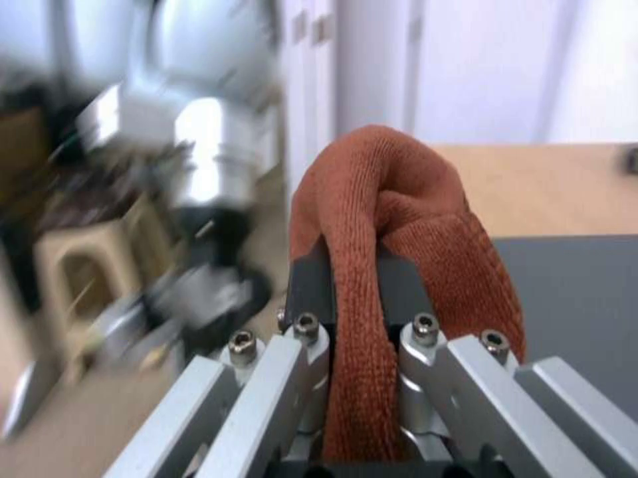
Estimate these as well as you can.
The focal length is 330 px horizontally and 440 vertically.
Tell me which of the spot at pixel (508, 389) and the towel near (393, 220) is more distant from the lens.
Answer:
towel near (393, 220)
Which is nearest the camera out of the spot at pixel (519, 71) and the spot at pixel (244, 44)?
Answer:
spot at pixel (244, 44)
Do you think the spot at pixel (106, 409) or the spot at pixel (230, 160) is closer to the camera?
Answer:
spot at pixel (230, 160)
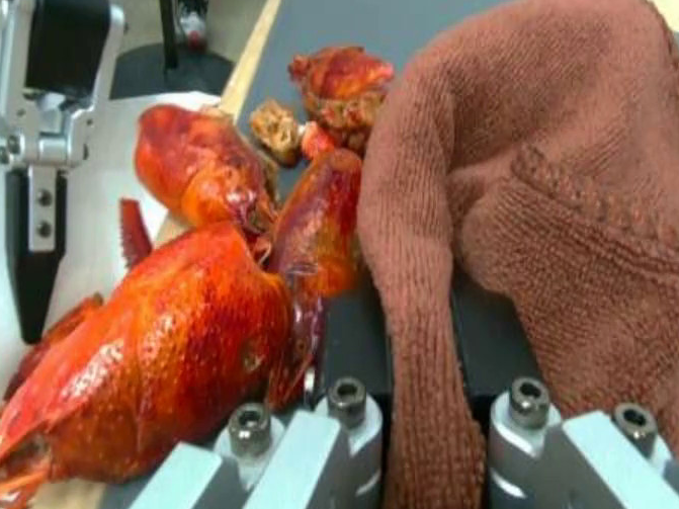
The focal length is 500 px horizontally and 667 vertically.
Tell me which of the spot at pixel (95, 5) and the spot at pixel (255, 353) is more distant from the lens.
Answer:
spot at pixel (95, 5)
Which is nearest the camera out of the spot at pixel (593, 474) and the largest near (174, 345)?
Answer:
spot at pixel (593, 474)
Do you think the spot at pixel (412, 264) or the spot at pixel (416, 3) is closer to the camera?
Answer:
spot at pixel (412, 264)
